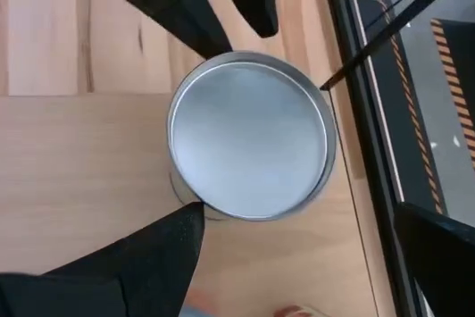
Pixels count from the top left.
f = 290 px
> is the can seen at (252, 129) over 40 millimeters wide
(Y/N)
Y
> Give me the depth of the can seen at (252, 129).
0.116 meters
